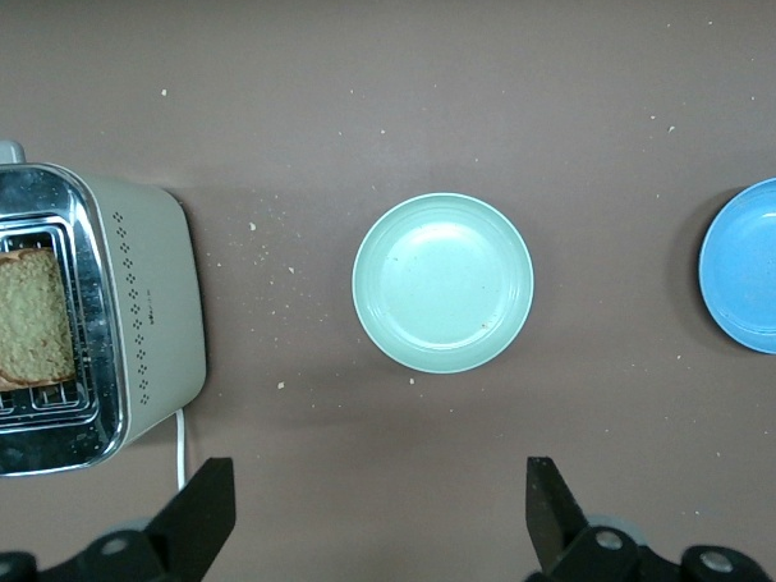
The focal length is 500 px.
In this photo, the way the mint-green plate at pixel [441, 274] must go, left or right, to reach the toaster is left.
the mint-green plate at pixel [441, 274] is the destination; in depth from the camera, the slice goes farther
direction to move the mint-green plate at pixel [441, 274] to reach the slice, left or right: left
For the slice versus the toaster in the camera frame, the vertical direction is down.
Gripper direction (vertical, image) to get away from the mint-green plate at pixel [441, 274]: down.
